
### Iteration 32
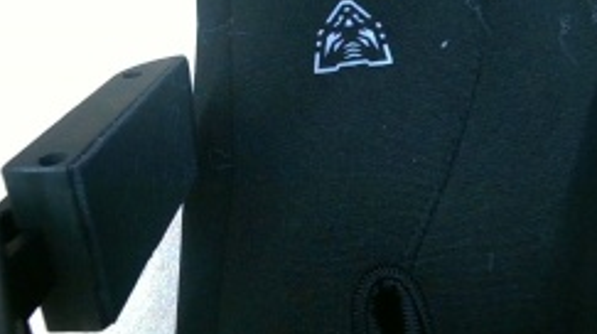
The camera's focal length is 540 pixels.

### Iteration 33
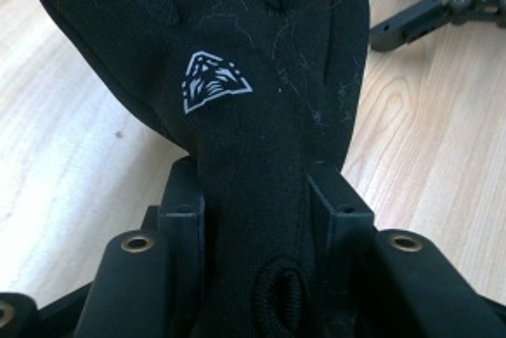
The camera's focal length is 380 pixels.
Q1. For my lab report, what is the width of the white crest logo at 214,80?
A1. 1.5 cm.

